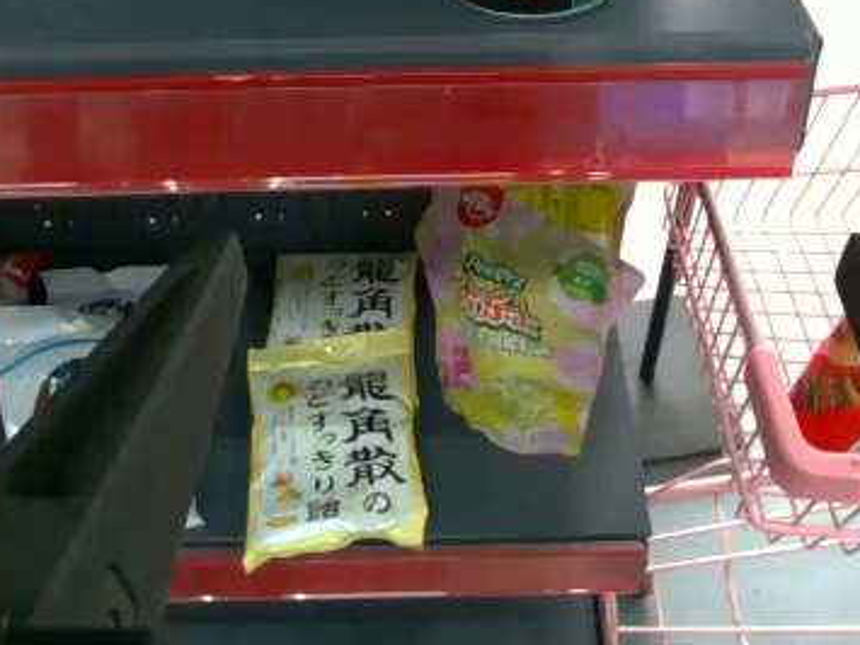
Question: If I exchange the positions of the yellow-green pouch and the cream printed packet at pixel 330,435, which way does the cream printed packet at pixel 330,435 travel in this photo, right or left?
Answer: right

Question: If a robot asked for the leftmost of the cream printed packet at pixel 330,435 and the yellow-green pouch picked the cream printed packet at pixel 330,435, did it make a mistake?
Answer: no

